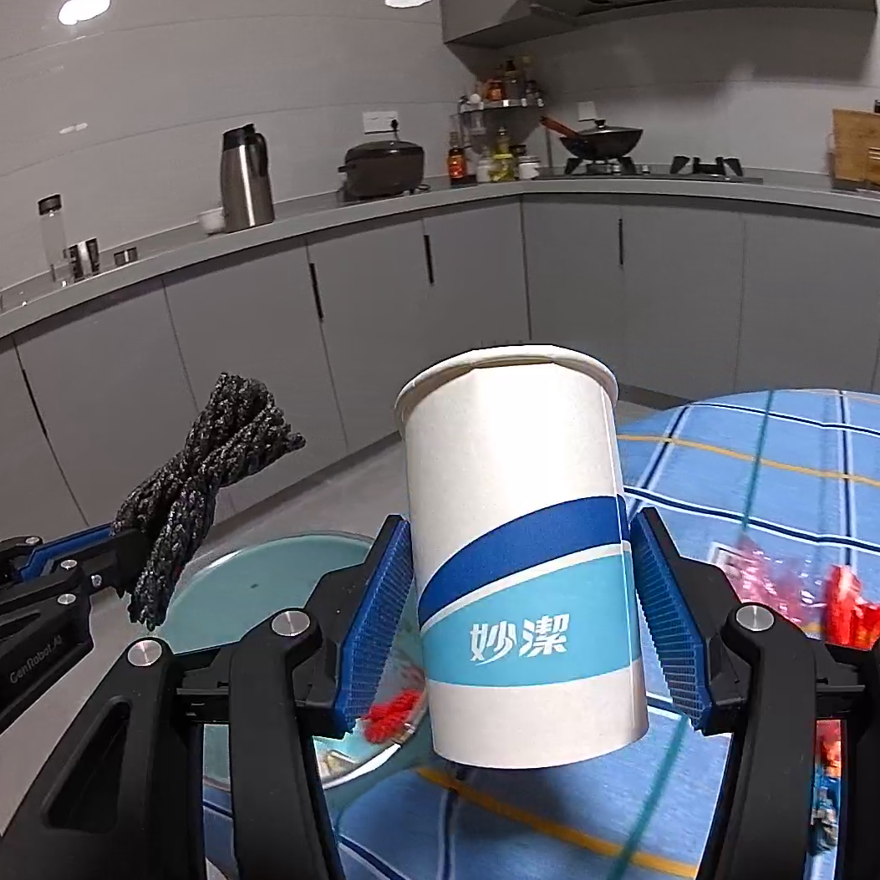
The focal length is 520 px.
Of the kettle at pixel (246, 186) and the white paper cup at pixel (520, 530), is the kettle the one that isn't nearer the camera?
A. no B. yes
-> B.
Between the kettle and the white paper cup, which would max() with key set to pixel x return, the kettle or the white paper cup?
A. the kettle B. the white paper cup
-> B.
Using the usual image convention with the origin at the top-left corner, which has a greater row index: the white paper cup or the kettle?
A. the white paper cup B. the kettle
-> A.
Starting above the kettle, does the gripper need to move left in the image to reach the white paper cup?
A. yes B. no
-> B.
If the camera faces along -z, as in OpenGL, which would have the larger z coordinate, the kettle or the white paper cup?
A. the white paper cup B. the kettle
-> A.
